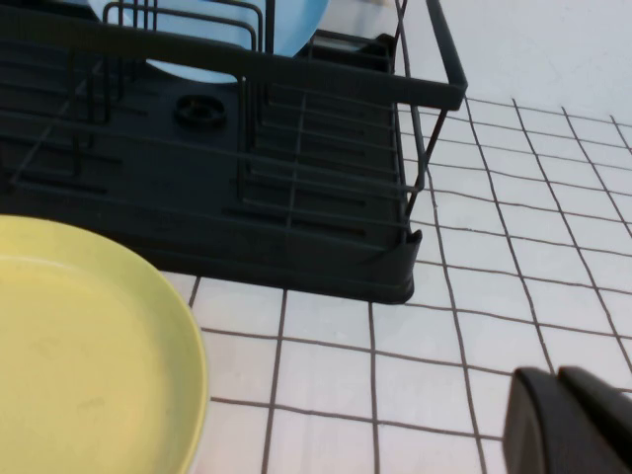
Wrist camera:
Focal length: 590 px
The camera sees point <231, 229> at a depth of 14 in.
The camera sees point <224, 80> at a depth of 20 in.
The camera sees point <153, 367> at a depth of 11 in.
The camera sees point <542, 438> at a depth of 3 in.
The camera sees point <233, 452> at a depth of 11 in.
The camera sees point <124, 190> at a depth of 15 in.
